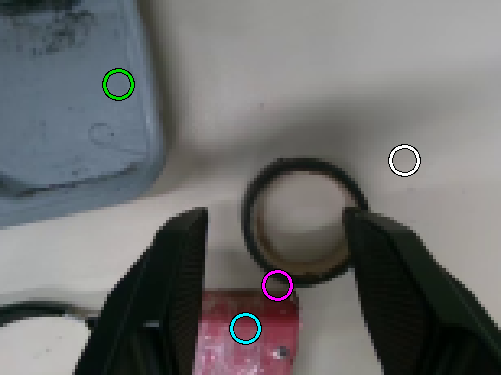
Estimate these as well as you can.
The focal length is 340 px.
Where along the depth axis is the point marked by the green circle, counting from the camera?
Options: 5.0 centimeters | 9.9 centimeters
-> 9.9 centimeters
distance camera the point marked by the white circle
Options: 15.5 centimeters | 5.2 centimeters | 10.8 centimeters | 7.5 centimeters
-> 10.8 centimeters
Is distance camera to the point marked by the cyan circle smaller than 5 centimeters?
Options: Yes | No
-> No
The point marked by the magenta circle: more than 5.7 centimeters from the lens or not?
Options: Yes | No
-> Yes
